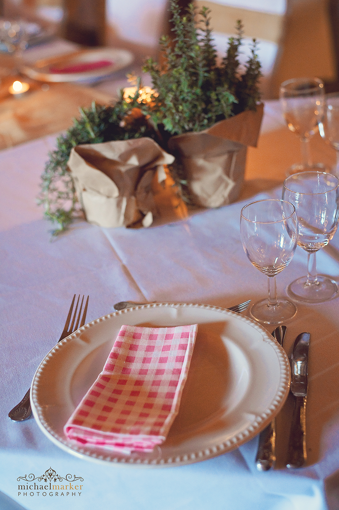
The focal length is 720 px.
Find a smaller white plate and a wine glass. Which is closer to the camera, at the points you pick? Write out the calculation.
Smaller white plate: at (79, 60), depth ≈ 186.8 cm
Wine glass: at (269, 252), depth ≈ 82.1 cm
Depths: 82.1 < 186.8
Closer to the camera: wine glass
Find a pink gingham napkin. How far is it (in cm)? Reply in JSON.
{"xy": [135, 390], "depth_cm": 73.8}
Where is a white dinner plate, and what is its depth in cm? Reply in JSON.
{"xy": [208, 392], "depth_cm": 74.0}
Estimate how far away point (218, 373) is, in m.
0.761
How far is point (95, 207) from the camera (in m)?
1.084
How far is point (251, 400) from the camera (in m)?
0.707
